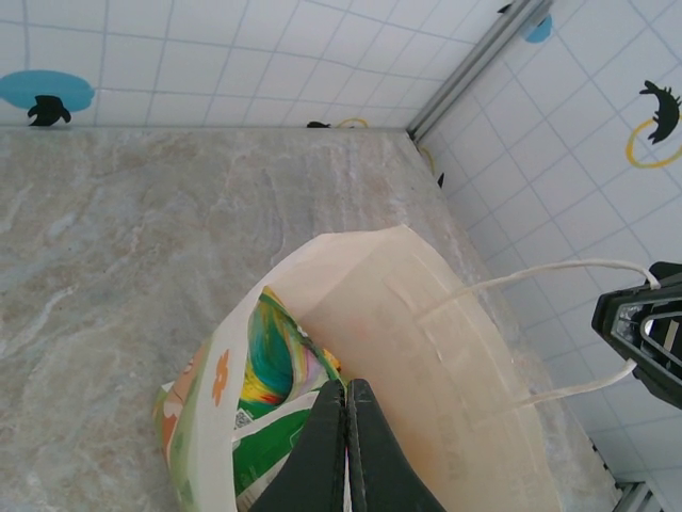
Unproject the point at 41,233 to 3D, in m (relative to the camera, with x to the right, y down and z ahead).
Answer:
(-0.294, -0.025, 0.406)

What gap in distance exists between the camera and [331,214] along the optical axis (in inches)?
24.03

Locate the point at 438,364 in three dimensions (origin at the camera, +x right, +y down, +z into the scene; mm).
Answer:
(65, 69, 273)

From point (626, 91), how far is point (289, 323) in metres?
0.623

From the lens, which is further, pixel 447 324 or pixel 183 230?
pixel 183 230

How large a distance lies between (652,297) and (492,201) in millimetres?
646

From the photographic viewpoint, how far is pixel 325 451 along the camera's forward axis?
63 millimetres

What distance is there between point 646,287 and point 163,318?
401mm

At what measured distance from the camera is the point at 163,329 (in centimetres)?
41.9

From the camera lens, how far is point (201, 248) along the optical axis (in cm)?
48.4

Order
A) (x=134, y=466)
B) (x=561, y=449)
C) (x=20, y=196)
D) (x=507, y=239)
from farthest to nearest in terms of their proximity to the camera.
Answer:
(x=507, y=239), (x=561, y=449), (x=20, y=196), (x=134, y=466)

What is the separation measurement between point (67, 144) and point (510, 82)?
26.42 inches

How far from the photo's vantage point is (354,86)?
0.673 m

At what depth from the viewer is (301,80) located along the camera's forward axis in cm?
60.7

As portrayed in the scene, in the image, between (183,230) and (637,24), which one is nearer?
(183,230)

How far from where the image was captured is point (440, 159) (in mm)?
851

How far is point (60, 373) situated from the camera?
0.359 m
